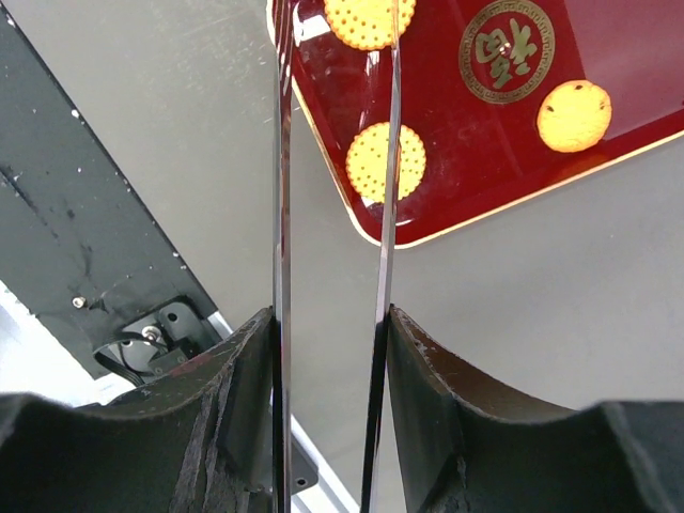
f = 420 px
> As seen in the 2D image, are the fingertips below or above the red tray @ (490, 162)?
below
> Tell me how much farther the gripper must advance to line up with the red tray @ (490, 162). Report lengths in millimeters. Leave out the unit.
135
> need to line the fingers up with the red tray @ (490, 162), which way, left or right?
right
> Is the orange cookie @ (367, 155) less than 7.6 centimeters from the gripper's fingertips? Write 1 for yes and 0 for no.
0
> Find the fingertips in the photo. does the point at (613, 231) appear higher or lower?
higher
